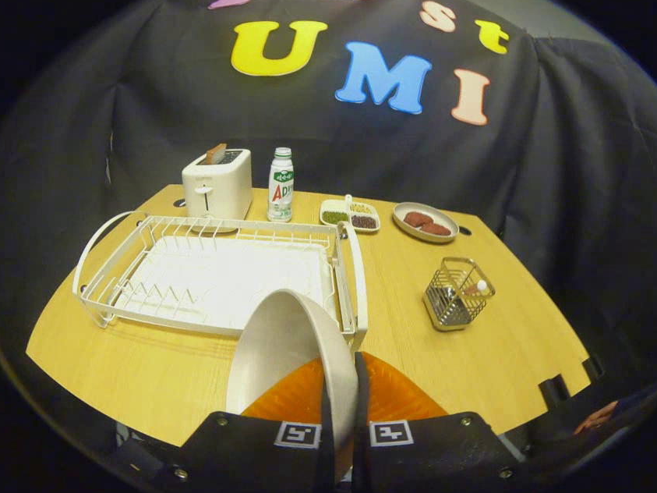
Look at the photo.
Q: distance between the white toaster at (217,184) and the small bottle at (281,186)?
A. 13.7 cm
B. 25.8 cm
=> A
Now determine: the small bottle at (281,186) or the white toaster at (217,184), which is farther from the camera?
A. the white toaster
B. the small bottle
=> B
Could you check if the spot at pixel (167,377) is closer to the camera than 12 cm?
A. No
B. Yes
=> A
